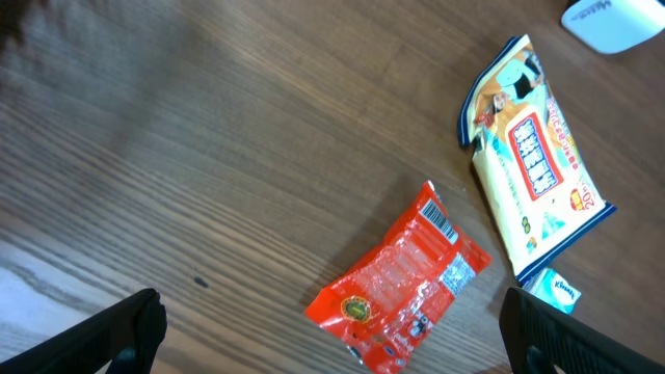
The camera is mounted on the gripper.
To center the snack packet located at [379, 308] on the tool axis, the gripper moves 4cm to the right and 16cm down.
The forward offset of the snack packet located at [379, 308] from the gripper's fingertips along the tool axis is 16cm.
